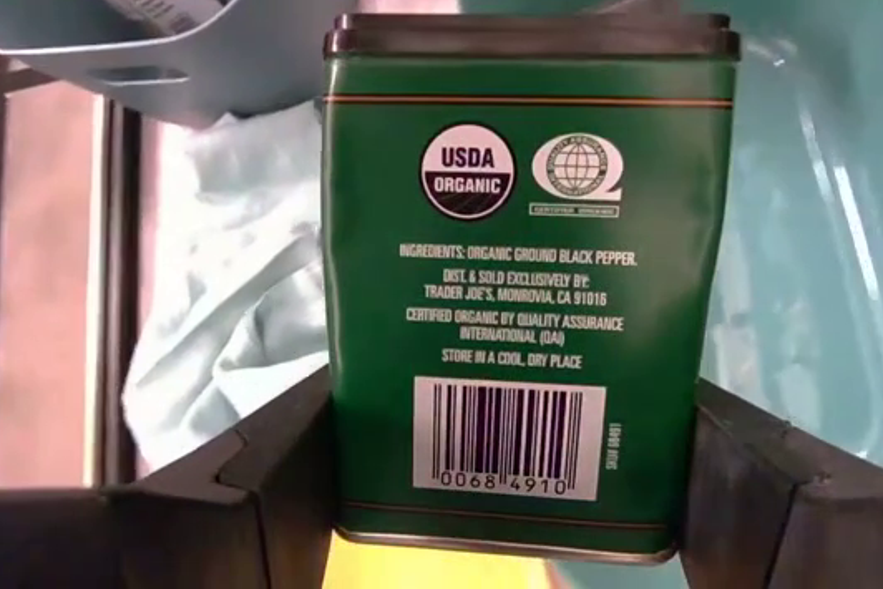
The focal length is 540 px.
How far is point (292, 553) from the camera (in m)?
0.072
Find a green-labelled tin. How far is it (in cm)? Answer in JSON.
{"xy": [528, 131], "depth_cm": 7.2}
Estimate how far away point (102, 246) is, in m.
0.368
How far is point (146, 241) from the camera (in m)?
0.371
